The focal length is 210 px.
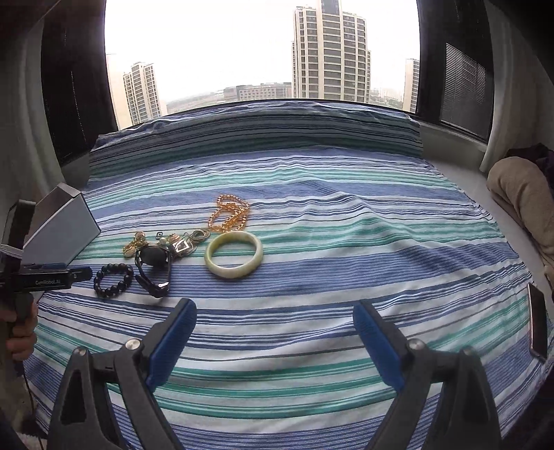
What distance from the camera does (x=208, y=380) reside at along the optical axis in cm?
16.2

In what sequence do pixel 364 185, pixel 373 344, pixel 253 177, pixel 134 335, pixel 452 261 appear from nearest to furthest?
pixel 373 344 → pixel 134 335 → pixel 452 261 → pixel 364 185 → pixel 253 177

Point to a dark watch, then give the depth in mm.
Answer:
(154,273), 261 mm

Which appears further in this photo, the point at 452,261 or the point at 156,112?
the point at 156,112

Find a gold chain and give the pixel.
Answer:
(230, 213)

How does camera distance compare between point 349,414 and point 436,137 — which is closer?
point 349,414

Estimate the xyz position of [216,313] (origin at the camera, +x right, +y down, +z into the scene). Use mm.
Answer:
(-62, 81, 218)

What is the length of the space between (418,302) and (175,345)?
0.254 metres

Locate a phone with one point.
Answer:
[538,322]

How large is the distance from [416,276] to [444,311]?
0.211 feet

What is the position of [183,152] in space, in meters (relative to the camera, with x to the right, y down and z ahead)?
(-0.277, -0.267, 0.575)

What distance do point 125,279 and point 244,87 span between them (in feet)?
2.372

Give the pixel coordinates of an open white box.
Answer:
[59,228]

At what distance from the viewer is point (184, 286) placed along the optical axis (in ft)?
0.806

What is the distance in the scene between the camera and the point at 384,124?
0.534m

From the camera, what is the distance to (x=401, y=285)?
22.6 cm

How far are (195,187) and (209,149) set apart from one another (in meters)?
0.210

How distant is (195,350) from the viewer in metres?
0.185

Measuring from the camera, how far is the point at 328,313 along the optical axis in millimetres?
212

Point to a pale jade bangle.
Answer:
[234,260]

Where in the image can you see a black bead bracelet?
(113, 280)

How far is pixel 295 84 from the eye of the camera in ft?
2.029

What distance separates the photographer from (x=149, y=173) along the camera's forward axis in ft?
1.751
